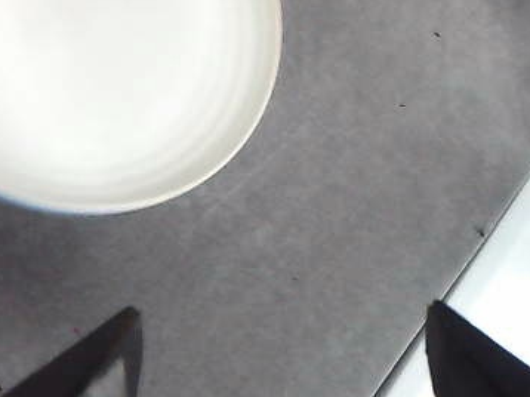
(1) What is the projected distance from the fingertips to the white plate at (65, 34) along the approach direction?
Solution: 0.224 m
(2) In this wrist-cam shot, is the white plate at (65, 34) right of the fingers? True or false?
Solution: false
